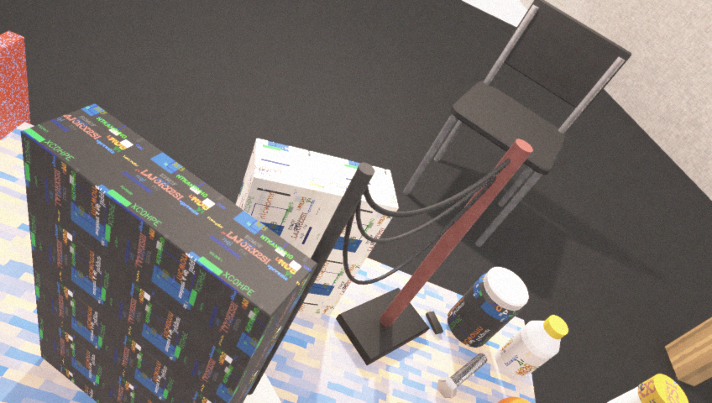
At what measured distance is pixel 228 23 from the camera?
2571mm

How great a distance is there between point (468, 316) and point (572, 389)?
4.126 feet

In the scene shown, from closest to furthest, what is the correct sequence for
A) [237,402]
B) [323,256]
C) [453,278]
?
[323,256] < [237,402] < [453,278]

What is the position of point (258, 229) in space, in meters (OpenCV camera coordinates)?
(-0.066, 0.019, 0.323)

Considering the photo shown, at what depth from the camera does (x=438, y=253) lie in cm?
57.1

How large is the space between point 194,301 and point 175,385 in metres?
0.118

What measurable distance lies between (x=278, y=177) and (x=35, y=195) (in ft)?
0.691

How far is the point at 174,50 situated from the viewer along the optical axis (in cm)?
220.0

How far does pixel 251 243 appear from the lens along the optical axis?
313 millimetres

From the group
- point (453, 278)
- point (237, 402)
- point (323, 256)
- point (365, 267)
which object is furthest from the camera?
point (453, 278)

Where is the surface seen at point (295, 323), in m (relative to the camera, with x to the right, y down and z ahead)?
(-0.081, 0.162, 0.640)

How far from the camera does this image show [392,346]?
656 millimetres

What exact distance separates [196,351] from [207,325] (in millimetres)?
37

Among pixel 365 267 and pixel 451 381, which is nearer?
pixel 451 381

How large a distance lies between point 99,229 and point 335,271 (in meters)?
0.322

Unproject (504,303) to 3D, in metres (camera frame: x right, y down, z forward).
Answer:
(0.201, 0.138, 0.653)

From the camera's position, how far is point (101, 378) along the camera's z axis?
0.450 meters

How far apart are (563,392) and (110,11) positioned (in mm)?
2472

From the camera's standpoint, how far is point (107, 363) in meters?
0.426

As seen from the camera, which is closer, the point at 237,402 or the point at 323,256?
the point at 323,256

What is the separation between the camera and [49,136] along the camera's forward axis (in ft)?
1.020

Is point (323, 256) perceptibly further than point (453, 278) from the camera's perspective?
No

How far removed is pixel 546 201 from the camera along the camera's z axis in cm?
253.9
